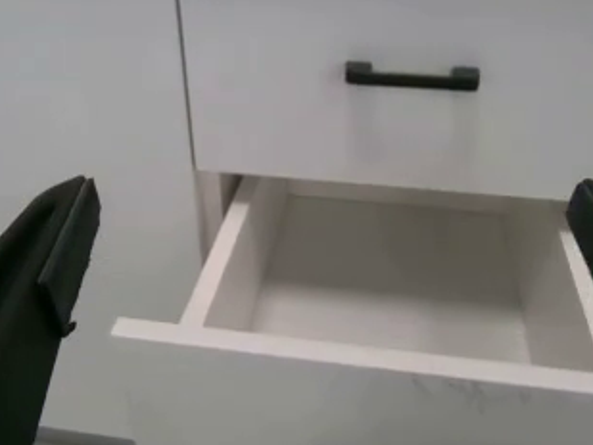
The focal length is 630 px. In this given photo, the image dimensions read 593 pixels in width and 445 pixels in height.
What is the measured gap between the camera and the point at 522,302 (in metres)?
0.67

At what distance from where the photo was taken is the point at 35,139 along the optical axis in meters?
0.58

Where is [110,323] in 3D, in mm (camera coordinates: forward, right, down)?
(701, -209, 115)

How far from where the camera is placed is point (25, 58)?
0.54 m

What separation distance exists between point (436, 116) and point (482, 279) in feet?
0.87

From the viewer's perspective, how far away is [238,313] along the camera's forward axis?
597mm

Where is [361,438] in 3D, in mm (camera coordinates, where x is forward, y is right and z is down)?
(424, 45, 149)

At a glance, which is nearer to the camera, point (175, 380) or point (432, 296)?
point (175, 380)

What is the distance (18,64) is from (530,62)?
425mm

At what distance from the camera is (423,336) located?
64.6 centimetres

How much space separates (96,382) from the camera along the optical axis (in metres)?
0.76

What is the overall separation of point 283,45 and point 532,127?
0.21 m

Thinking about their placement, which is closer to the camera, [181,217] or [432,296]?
[181,217]

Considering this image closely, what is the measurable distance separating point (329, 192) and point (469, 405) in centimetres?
45.4

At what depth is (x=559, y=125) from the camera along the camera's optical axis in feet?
1.65

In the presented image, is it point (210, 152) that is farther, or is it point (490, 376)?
point (210, 152)

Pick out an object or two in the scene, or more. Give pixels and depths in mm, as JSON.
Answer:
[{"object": "open drawer", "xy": [392, 417], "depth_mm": 407}]

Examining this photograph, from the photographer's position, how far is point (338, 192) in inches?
31.91
